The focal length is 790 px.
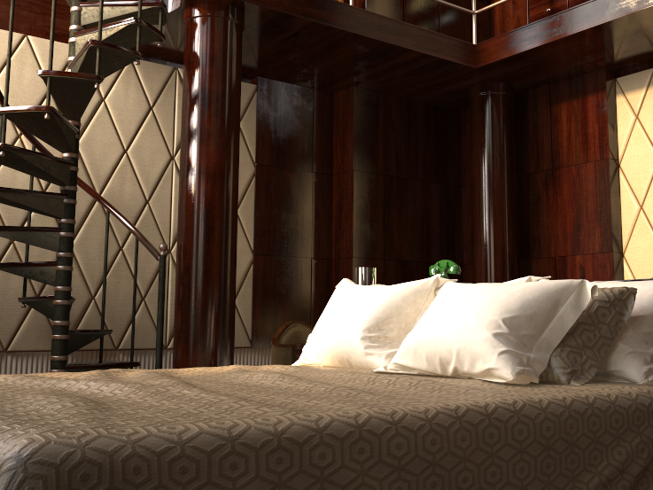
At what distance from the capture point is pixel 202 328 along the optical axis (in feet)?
13.0

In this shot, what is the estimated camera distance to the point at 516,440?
1.44 meters

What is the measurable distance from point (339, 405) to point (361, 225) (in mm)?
4116

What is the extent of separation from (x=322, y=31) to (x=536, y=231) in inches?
82.3

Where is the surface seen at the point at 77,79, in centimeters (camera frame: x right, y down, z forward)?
(-114, -76, 366)

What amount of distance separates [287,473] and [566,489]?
25.2 inches

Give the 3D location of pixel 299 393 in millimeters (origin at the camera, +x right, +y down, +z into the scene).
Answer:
(-53, 292, 1562)

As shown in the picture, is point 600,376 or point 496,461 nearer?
point 496,461

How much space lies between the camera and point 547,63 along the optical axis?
497 centimetres

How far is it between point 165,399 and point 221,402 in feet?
0.48

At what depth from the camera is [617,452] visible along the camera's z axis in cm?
160

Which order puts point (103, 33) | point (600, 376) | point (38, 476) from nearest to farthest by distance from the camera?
point (38, 476) → point (600, 376) → point (103, 33)

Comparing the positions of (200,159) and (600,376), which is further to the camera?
(200,159)

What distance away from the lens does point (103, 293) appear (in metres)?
4.38

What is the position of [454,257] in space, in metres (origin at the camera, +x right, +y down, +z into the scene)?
(0.98, 0.09, 5.95)

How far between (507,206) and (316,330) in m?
3.13

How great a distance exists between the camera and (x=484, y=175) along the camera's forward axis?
536cm

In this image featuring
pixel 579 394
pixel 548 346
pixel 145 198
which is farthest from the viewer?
pixel 145 198

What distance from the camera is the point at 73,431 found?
3.44ft

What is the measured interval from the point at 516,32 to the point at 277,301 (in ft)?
7.66

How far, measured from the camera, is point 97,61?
146 inches

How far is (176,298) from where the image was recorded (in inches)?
160
